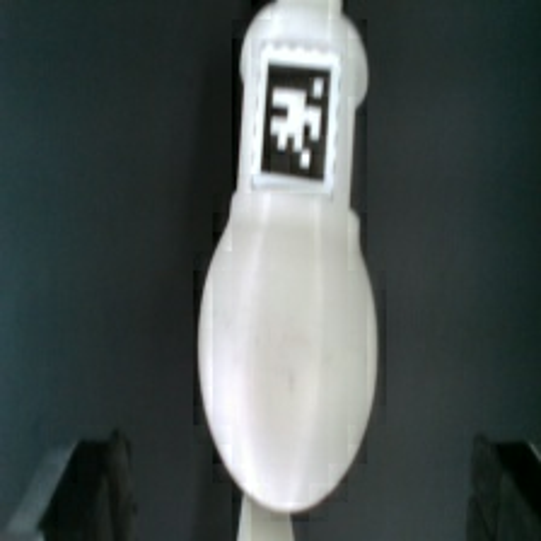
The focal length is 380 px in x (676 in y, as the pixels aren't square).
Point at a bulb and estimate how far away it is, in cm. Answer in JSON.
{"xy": [291, 327], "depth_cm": 10.6}
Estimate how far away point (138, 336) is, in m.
0.158
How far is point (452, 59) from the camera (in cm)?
16.3
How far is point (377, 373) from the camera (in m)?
0.164
